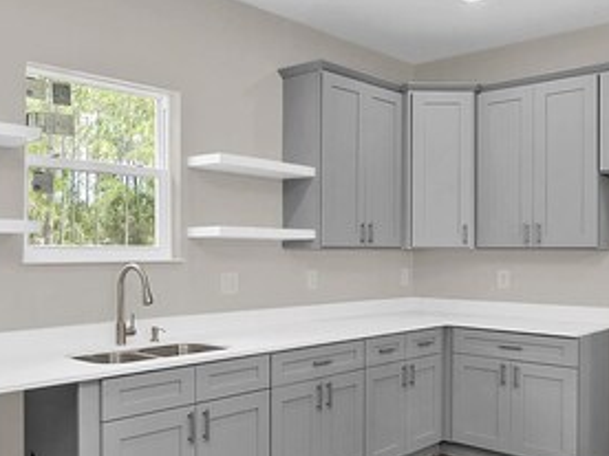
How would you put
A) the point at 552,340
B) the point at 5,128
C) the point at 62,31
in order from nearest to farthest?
the point at 5,128
the point at 62,31
the point at 552,340

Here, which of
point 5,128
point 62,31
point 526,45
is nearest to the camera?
point 5,128

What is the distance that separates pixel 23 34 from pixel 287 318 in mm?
2229

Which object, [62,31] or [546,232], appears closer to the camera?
[62,31]

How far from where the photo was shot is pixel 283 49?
4366 mm

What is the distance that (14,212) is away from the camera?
9.62ft

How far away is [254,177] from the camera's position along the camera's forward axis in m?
4.09

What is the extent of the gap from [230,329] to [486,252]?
6.97 ft

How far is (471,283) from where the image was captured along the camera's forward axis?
5.16 metres

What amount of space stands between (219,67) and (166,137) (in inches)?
22.0

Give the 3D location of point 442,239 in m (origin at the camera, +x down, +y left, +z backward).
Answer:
(0.08, -0.91, -4.80)

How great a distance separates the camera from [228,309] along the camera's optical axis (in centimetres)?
391

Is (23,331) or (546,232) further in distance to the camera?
(546,232)

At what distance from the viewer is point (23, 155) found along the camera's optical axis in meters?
3.00

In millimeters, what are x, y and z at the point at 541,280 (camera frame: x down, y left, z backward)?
(360, -1565, -4840)

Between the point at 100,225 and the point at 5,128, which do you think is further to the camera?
the point at 100,225

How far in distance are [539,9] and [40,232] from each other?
316cm

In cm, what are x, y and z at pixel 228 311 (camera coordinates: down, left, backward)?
(47, 44, -390)

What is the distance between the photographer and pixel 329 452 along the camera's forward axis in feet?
11.8

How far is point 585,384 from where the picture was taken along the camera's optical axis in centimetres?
411

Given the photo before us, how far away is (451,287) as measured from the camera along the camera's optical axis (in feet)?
17.2

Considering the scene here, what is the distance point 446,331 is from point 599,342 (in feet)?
2.86

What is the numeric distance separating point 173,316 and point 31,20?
1.57 m
